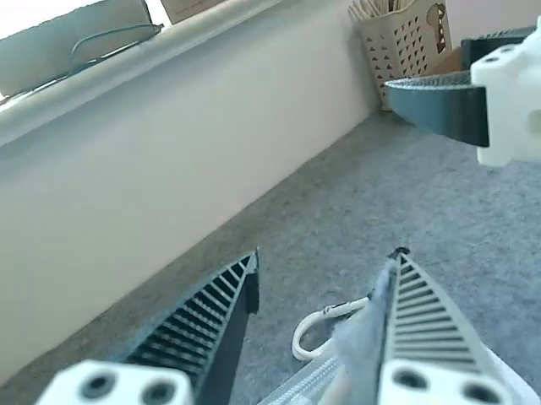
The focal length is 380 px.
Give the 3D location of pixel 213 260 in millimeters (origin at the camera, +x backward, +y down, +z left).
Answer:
(-511, 82, 74)

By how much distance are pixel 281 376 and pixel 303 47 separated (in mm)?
472

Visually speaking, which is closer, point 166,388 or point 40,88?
point 166,388

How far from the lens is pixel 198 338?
0.306 feet

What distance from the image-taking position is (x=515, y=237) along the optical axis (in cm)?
34.7

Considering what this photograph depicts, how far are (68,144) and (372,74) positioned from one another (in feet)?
1.682

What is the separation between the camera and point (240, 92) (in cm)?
55.2

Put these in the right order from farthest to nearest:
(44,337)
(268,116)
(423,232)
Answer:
(268,116) > (44,337) > (423,232)

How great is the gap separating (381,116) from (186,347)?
25.94 inches

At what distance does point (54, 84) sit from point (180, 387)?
0.433 m

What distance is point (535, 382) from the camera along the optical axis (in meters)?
0.249

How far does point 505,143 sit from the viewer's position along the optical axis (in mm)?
134

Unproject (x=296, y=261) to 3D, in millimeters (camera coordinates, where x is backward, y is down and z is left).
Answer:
(-441, 72, -32)

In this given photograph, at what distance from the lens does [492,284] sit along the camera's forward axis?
0.316m

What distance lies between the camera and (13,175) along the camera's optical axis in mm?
421

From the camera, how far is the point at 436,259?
362mm

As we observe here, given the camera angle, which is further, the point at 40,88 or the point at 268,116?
the point at 268,116

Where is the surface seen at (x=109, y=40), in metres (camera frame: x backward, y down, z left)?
(-0.451, -0.188, 0.187)

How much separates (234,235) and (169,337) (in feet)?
1.482

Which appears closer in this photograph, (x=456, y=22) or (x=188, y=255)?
(x=188, y=255)

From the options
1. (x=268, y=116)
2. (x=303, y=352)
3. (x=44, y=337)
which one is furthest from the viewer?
(x=268, y=116)

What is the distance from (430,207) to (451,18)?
49.6 centimetres

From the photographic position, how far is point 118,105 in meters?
0.465
